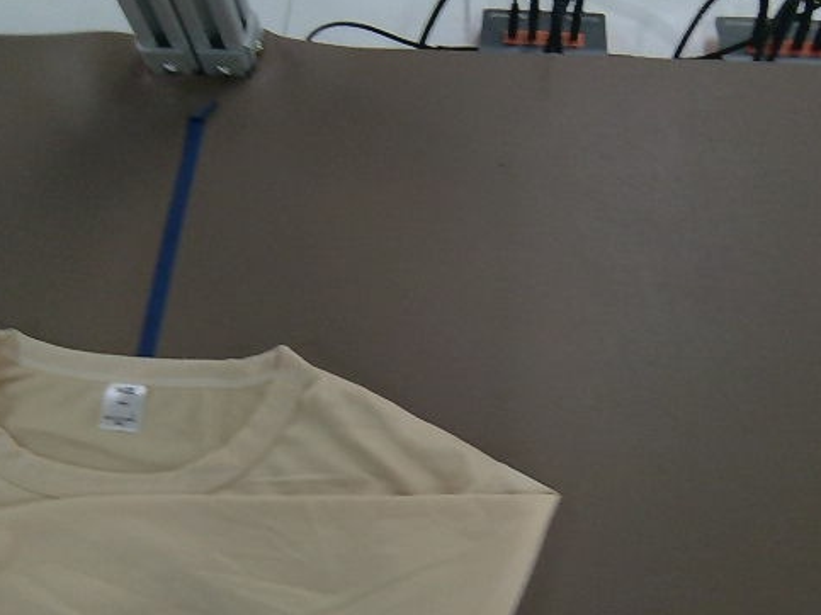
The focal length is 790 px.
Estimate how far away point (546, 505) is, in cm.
39.4
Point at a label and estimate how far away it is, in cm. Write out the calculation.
Position in the image: (123, 400)
Opposite edges: (120, 430), (126, 384)
Apparent span = √((126 - 120)² + (430 - 384)²) = 46 px
True span ≈ 2.5 cm
Depth = focal length · true span / apparent span = 790 · 2.5 / 46 = 42.9 cm
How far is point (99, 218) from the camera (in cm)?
45.5
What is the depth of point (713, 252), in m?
0.43
